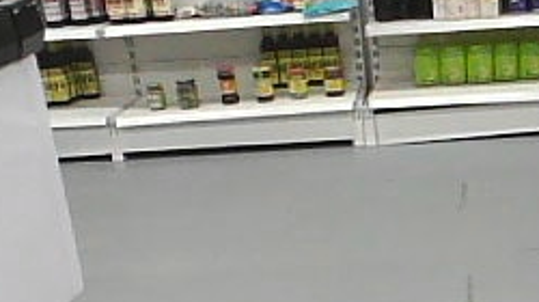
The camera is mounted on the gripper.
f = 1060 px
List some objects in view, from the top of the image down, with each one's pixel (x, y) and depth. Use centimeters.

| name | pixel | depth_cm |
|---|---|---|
| green jar | [505, 52] | 401.5 |
| green jar | [425, 57] | 403.1 |
| green jar | [479, 57] | 402.2 |
| green jar | [453, 70] | 404.7 |
| white store shelf | [283, 108] | 397.8 |

